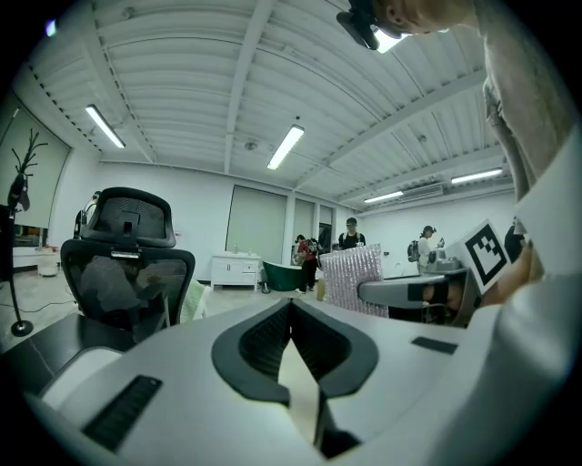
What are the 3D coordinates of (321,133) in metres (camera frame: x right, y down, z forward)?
(0.513, -1.576, 1.908)

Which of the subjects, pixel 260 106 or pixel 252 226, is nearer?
pixel 260 106

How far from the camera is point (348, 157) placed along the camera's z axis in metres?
2.42

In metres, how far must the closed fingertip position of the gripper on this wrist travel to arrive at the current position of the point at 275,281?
3.08

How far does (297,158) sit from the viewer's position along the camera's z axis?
2.69 meters

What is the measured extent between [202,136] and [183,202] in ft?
5.17

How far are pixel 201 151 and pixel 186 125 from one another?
80.0cm

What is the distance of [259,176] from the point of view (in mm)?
3373

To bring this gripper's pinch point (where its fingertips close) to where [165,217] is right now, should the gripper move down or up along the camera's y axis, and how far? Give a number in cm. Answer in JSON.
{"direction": "up", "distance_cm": 10.6}

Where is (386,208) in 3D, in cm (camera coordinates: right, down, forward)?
(319.0, -72.5, 396.0)

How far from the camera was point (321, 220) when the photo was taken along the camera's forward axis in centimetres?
444.2

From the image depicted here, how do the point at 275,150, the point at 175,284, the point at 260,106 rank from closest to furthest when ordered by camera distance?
the point at 175,284 < the point at 260,106 < the point at 275,150

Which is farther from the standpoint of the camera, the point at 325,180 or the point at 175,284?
the point at 325,180

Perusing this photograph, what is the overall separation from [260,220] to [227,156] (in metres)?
1.78

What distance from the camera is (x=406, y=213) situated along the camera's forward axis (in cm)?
348.2

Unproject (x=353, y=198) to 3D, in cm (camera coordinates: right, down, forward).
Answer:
(199.8, -100.4, 401.4)

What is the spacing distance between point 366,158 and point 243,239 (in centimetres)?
335.2

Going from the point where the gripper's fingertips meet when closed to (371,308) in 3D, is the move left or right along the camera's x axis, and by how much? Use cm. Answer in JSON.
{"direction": "right", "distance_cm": 9.3}

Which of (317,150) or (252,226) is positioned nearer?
(317,150)

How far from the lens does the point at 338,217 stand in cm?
450.1

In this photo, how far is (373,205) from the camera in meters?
4.43

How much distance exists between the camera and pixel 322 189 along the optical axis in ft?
13.28

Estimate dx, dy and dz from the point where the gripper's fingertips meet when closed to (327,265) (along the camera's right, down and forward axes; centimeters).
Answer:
(5.0, -0.1, 9.0)

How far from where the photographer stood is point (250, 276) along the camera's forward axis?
2850 mm

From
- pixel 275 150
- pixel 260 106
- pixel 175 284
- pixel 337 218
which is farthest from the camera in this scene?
pixel 337 218

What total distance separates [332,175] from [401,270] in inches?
141.76

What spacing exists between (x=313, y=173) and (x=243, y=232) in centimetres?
224.1
